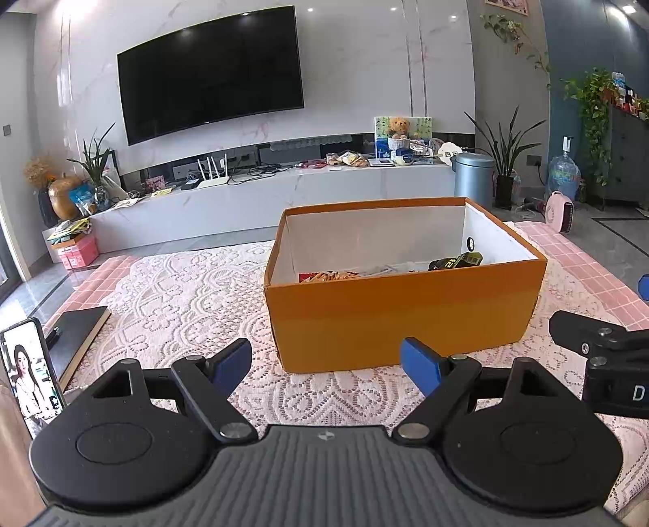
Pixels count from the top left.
Query: Point x=347, y=386 or point x=328, y=138, farther from camera? Tell me briefly.
Result: Point x=328, y=138 is the farther one.
Query: Please determine whether point x=341, y=23 is closer to the camera than point x=440, y=335. Reply YES or NO.
Result: NO
Query: Looking at this photo, what's the depth of point x=127, y=288? Tell me briefly.
Result: Estimated at 514 millimetres.
Query: Determine whether point x=419, y=448 is located at a distance greater than 40 millimetres from the camera. Reply YES or NO.
Result: YES
Query: What is the depth value of point x=434, y=418? Tell me briefly.
Result: 65 millimetres.
